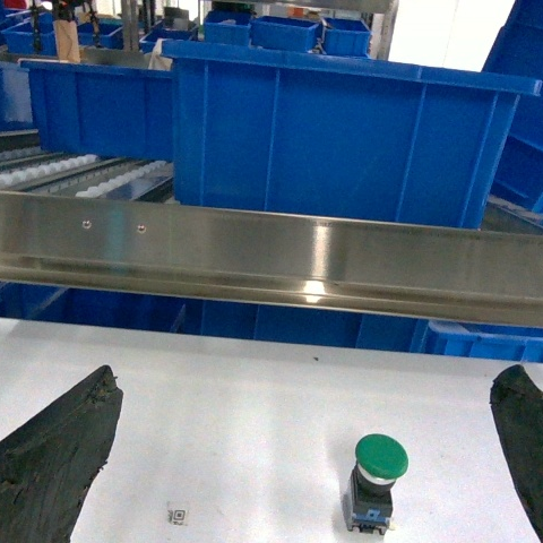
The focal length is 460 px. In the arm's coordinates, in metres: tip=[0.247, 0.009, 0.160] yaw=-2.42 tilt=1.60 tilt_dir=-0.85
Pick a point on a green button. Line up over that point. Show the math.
Green button: at (377, 481)
Where the gripper would land: below the image
Error right in the image ≈ 0.076 m
Error up in the image ≈ 0.135 m
Image right, in the arm's axes = (cos(yaw), sin(yaw)) = (cos(-2.42), sin(-2.42)) = (-0.751, -0.661)
Image up, in the arm's axes = (-sin(yaw), cos(yaw)) = (0.661, -0.751)
Move = error right × image right + error up × image up = 0.076 × (-0.751, -0.661) + 0.135 × (0.661, -0.751) = (0.032, -0.152) m
Goal = tip + move = (0.247, 0.009) + (0.032, -0.152) = (0.279, -0.143) m
Distance to move = √(0.032² + (-0.152)²) = 0.155 m
Lined up already (within 0.02 m)? 0.155 ≥ 0.02, so no
